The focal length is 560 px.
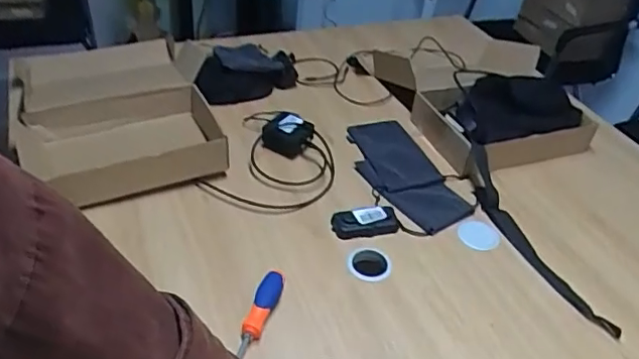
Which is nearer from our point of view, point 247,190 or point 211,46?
point 247,190

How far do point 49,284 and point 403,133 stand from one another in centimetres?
91.4

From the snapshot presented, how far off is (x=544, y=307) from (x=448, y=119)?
1.447ft

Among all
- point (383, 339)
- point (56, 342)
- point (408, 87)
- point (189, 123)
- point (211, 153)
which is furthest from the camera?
point (408, 87)

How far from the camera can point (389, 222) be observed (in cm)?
93.6

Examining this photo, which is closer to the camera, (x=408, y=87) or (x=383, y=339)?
(x=383, y=339)

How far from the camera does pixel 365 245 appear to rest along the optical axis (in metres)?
0.911

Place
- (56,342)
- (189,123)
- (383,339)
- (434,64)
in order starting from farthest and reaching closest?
1. (434,64)
2. (189,123)
3. (383,339)
4. (56,342)

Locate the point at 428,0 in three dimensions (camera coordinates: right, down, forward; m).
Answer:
(0.542, -0.887, 2.783)

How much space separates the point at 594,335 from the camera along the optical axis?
2.645 ft

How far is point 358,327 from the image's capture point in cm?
79.2

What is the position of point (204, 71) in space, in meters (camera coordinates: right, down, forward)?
(-0.262, -0.246, 1.276)

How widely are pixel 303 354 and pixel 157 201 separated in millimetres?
370

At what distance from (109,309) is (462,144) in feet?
2.795

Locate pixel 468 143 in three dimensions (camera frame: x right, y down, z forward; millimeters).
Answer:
(289, -69, 1090)

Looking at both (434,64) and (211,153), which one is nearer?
(211,153)

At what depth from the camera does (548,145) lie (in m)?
1.110

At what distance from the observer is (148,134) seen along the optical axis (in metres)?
1.157

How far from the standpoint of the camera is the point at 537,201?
1.028m

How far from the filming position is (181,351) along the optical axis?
0.456 m

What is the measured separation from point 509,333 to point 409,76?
647 millimetres

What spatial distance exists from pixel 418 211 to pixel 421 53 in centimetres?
58.0

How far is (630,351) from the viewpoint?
0.791 metres
